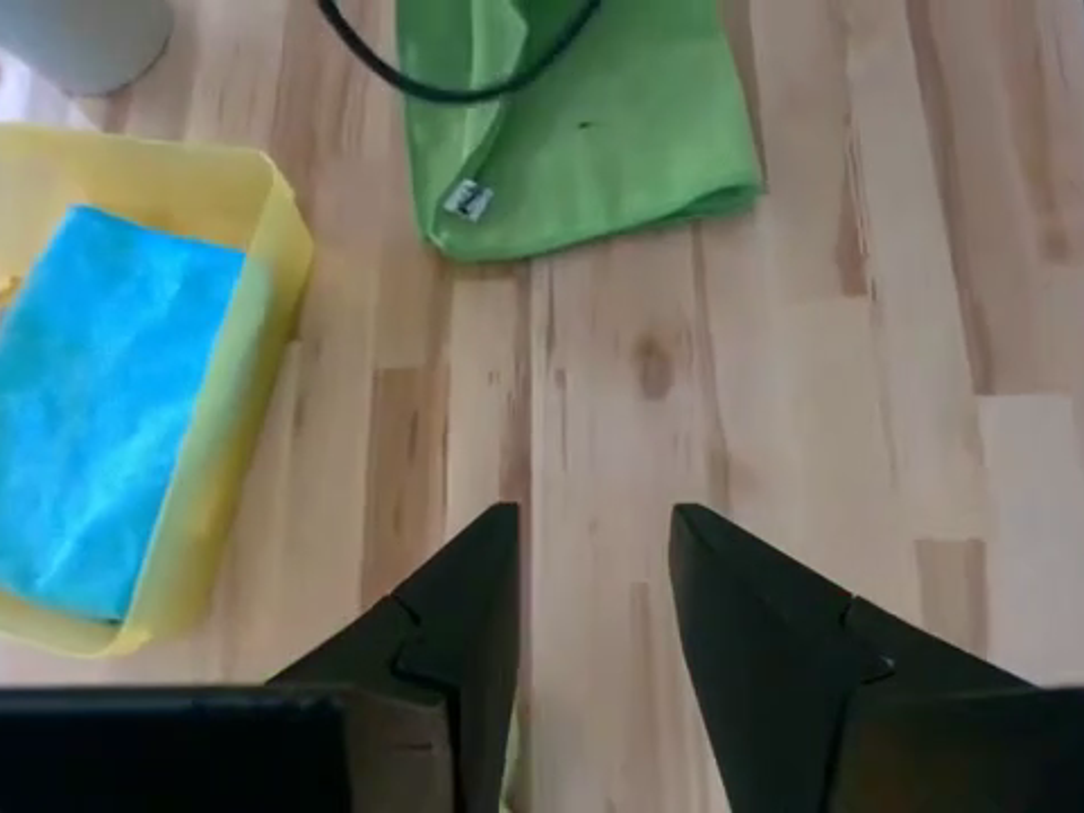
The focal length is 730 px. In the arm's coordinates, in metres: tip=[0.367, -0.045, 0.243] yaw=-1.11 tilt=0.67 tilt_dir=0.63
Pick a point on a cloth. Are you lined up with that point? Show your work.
Cloth: pixel (30, 509)
Spot straight below the gripper: (635, 616)
Gap right in the image: about -0.302 m
Gap up in the image: about 0.053 m
Image right, in the arm's axes = (cos(yaw), sin(yaw)) = (cos(-1.11), sin(-1.11)) = (0.445, -0.896)
Image up, in the arm's axes = (-sin(yaw), cos(yaw)) = (0.896, 0.445)
Move = gap right * image right + gap up * image up = -0.302 * (0.445, -0.896) + 0.053 * (0.896, 0.445) = (-0.087, 0.294) m
Target = tip + move = (0.367, -0.045) + (-0.087, 0.294) = (0.280, 0.249) m
Distance to move = sqrt((-0.087)^2 + 0.294^2) = 0.307 m
Lined up (within 0.02 m)? 0.307 >= 0.02, so no
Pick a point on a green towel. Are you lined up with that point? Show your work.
Green towel: pixel (608, 154)
Spot straight below the gripper: (635, 616)
Gap right in the image: about -0.004 m
Gap up in the image: about 0.255 m
Image right, in the arm's axes = (cos(yaw), sin(yaw)) = (cos(-1.11), sin(-1.11)) = (0.445, -0.896)
Image up, in the arm's axes = (-sin(yaw), cos(yaw)) = (0.896, 0.445)
Move = gap right * image right + gap up * image up = -0.004 * (0.445, -0.896) + 0.255 * (0.896, 0.445) = (0.227, 0.117) m
Target = tip + move = (0.367, -0.045) + (0.227, 0.117) = (0.594, 0.072) m
Distance to move = sqrt(0.227^2 + 0.117^2) = 0.255 m
Lined up (within 0.02 m)? 0.255 >= 0.02, so no
